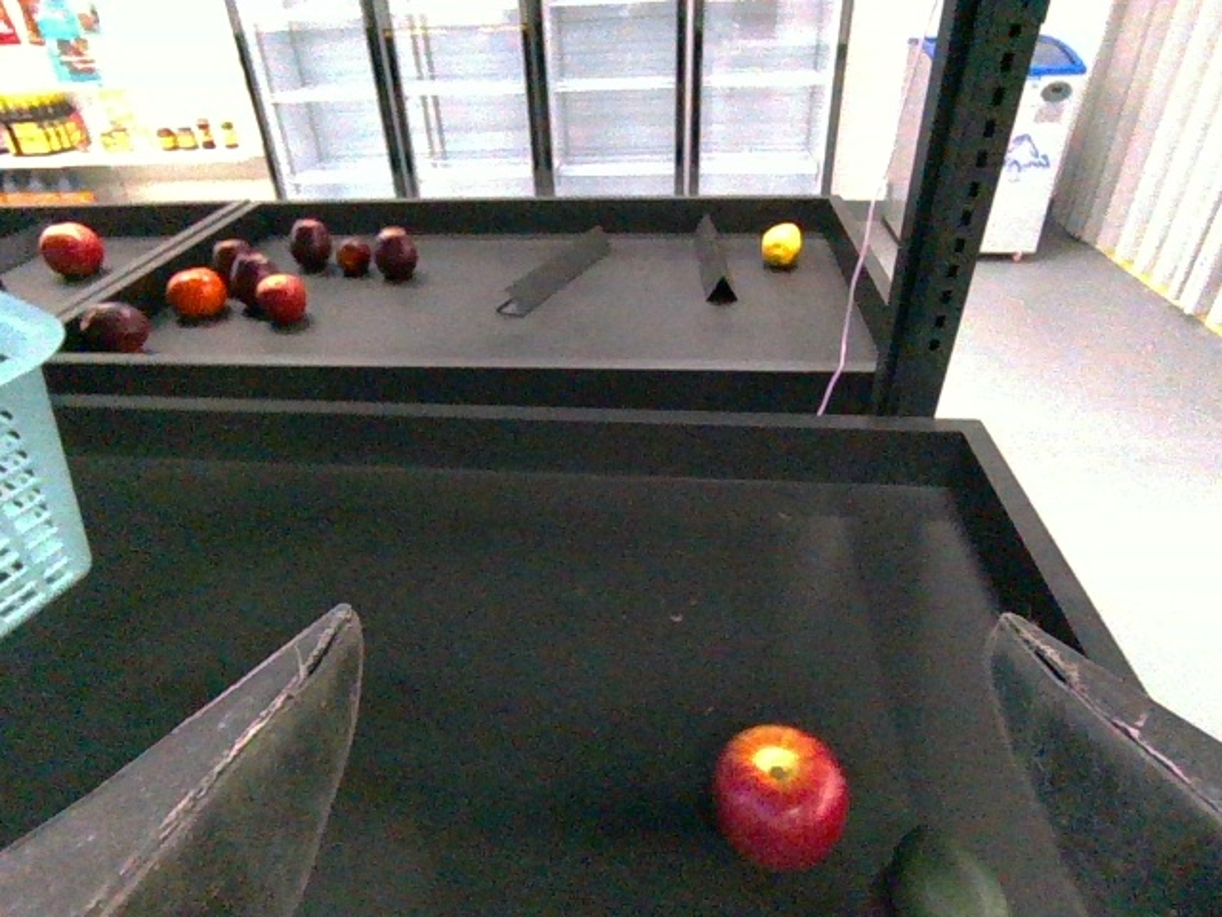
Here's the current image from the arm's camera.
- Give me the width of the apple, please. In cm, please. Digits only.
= 7.9
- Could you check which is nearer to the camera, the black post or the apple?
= apple
